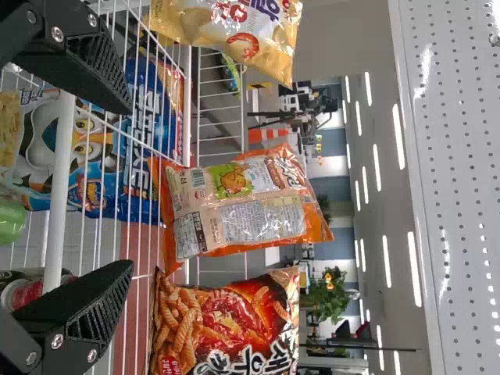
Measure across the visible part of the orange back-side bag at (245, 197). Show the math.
True size ≈ 21.4 cm
Edge pixels: (161, 215), (309, 184)
Apparent size = √((309 − 161)² + (215 − 184)²) = 151 px
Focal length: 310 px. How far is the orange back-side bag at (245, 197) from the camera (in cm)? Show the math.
Depth = focal length × true size / apparent size = 310 × 21.4 / 151 = 43.9 cm
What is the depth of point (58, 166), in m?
0.254
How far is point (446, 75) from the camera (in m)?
0.428
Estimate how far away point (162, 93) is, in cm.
50.0
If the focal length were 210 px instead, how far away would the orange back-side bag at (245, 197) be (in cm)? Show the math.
Depth = focal length × true size / apparent size = 210 × 21.4 / 151 = 29.8 cm
